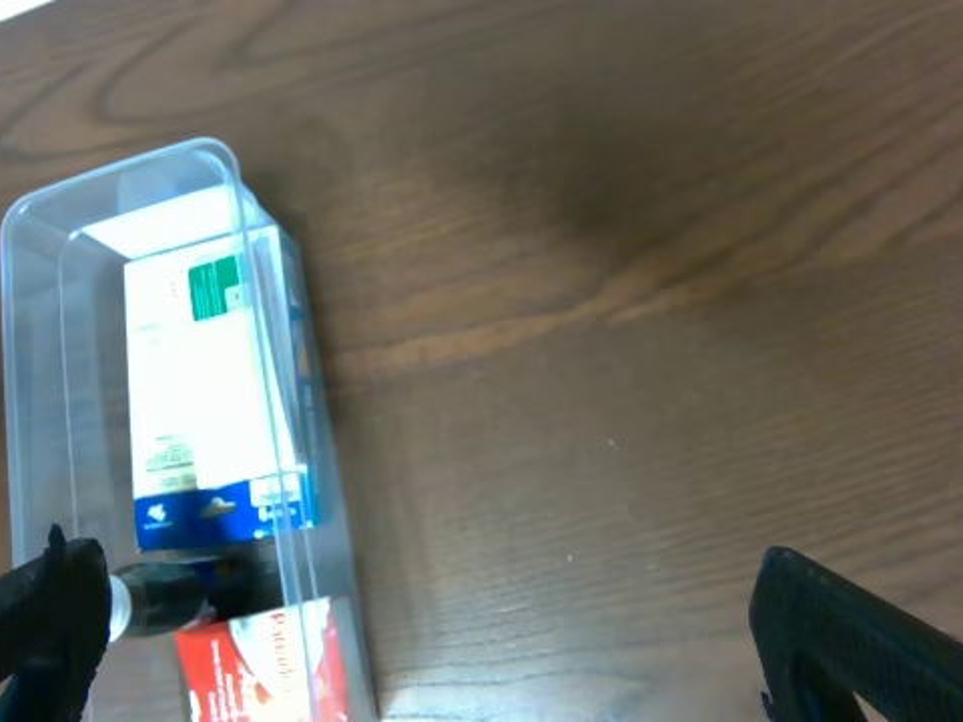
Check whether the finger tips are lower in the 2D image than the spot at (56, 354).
Yes.

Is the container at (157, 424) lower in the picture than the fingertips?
No.

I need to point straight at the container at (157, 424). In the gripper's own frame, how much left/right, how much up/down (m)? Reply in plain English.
Shift 0.151 m to the left and 0.110 m down.

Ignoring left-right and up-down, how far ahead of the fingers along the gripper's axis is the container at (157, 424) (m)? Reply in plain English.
The container at (157, 424) is 0.237 m ahead.

